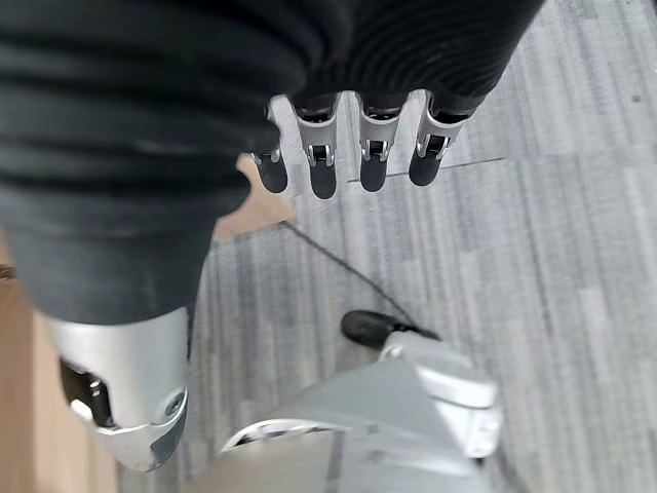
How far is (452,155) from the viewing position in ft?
2.118

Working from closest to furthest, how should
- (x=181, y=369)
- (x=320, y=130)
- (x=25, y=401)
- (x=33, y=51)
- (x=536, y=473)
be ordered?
(x=33, y=51), (x=181, y=369), (x=320, y=130), (x=536, y=473), (x=25, y=401)

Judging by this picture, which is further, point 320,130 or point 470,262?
point 470,262

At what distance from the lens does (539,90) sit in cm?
63.8

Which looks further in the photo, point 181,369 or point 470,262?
point 470,262

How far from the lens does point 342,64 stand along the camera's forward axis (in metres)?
0.071

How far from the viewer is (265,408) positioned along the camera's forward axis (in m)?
0.633

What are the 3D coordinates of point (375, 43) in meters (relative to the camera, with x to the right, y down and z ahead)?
(0.013, -0.044, 0.066)

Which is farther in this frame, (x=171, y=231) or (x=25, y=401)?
(x=25, y=401)

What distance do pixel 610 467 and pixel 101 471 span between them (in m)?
0.888

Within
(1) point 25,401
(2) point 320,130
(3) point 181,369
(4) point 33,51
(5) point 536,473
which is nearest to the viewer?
(4) point 33,51

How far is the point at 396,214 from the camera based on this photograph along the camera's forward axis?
0.647 metres

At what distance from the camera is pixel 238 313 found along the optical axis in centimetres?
66.6

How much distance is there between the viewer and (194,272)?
70mm

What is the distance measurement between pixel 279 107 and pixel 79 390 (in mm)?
746

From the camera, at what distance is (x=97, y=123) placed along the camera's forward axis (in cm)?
4.3

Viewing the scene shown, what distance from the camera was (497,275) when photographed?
60.3 cm

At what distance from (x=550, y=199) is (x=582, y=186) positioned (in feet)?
0.203

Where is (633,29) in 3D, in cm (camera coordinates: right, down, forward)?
(64.6, -46.6, 62.8)

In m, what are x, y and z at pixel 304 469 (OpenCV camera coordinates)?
(-0.003, 0.086, 0.134)

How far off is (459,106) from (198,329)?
65.6 centimetres

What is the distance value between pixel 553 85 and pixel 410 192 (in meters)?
0.347

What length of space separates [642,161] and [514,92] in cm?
26.2
